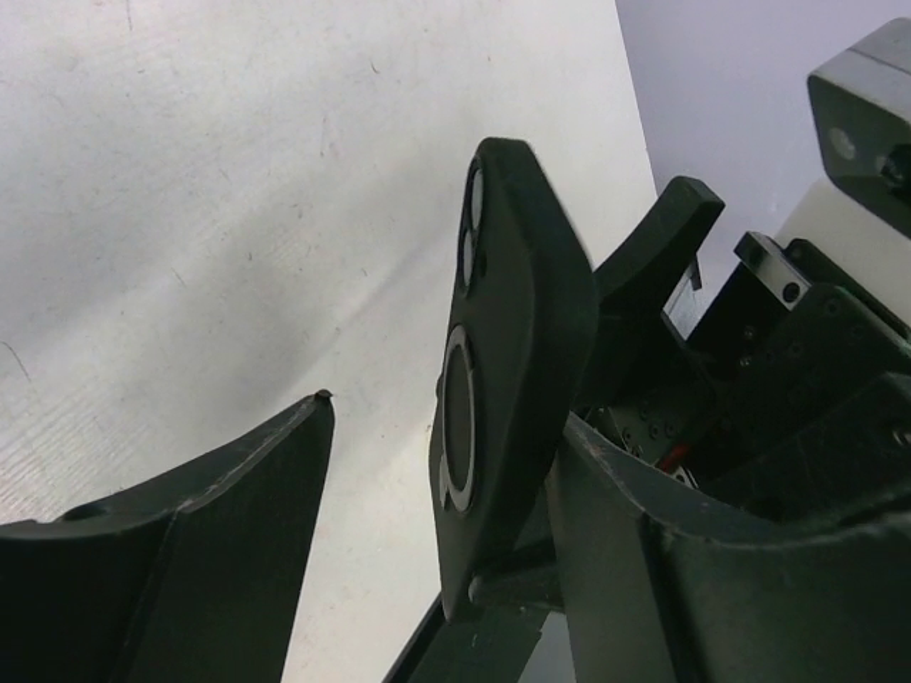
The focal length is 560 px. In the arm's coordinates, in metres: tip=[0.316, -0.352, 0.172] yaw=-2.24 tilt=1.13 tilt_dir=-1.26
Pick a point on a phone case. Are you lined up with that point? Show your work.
Phone case: at (520, 370)
Going straight down, the gripper lands at: (182, 374)
Offset right in the picture ≈ -0.015 m (as if seen from straight overhead; perspective puts the point's pixel right of the landing spot)
Offset up in the picture ≈ 0.014 m
Picture right, in the arm's axes = (cos(yaw), sin(yaw)) = (cos(-2.24), sin(-2.24)) = (-0.620, -0.784)
Picture up, in the arm's axes = (-sin(yaw), cos(yaw)) = (0.784, -0.620)
Move = offset right · picture right + offset up · picture up = -0.015 · (-0.620, -0.784) + 0.014 · (0.784, -0.620) = (0.020, 0.003) m
Goal = tip + move = (0.316, -0.352) + (0.020, 0.003) = (0.336, -0.349) m
Length of the move = √(0.020² + 0.003²) = 0.02022 m
Lined up (within 0.02 m)? 0.02022 ≥ 0.02, so no
